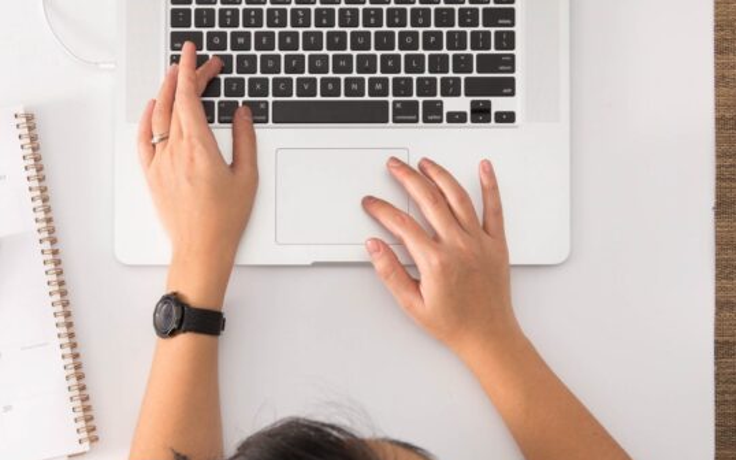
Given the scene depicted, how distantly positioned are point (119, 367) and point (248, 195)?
0.18 metres

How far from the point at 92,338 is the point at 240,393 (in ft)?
0.42

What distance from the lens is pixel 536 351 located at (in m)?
0.81

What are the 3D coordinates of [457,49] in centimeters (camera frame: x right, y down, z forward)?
(7, -15, 81)

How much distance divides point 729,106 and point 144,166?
48 cm

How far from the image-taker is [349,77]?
0.79m

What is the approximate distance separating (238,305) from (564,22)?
1.15ft

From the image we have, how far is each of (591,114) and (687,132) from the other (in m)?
0.08

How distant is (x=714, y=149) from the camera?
84 cm

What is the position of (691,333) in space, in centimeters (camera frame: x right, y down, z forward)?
(25, 8, 83)

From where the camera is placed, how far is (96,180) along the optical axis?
2.61 ft

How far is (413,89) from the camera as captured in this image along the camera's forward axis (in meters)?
0.80

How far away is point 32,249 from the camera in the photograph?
0.78m

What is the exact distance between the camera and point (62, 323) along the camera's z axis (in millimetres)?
776

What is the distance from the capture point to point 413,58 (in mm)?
800

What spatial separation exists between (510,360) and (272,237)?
21 cm

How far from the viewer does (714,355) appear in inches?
32.7

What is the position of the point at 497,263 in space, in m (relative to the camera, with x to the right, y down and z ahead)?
(0.10, 0.03, 0.80)
